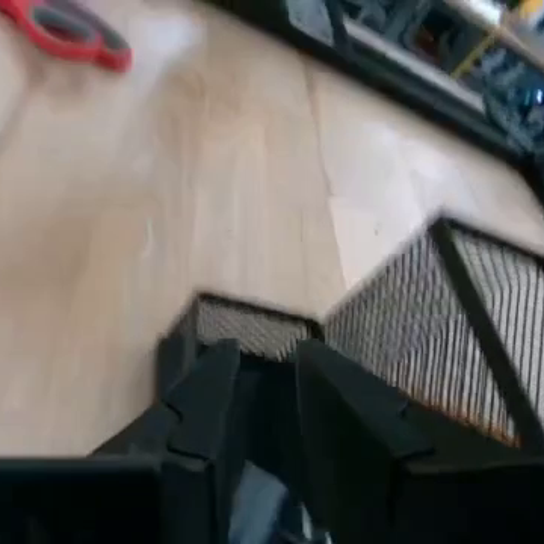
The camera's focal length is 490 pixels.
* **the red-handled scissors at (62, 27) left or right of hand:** Left
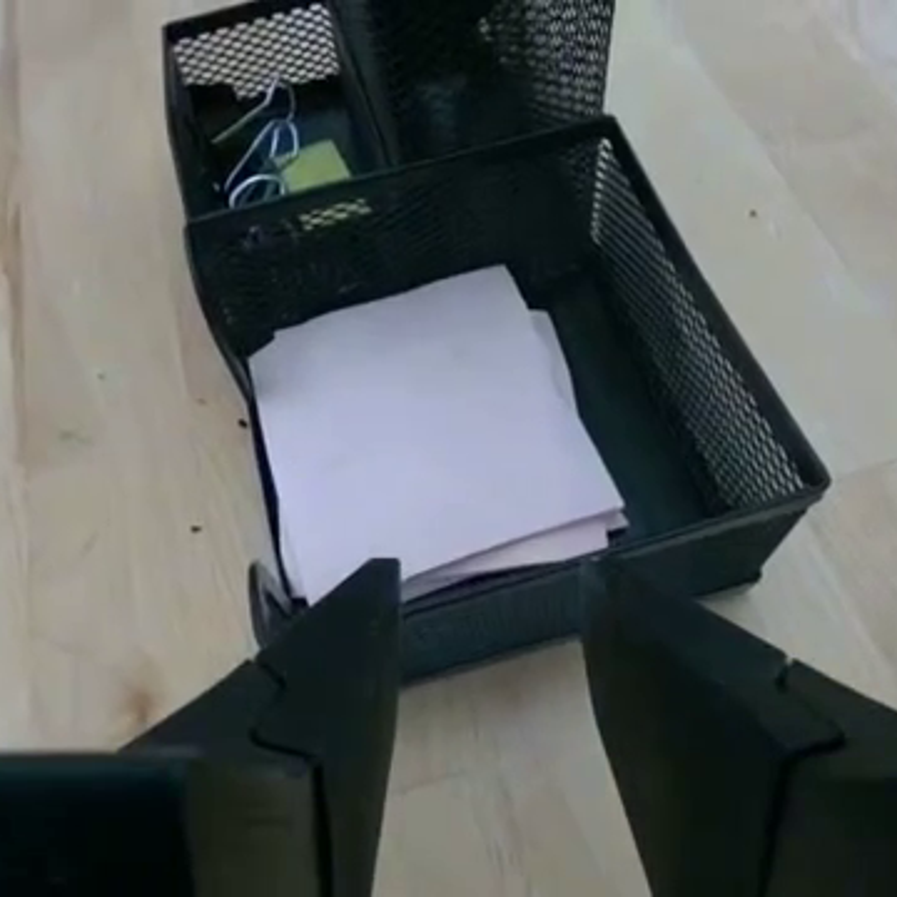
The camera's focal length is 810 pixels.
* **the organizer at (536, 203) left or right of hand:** Right
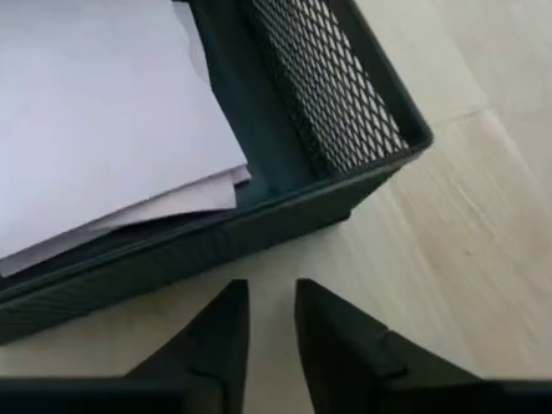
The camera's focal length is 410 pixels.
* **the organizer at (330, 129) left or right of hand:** Right
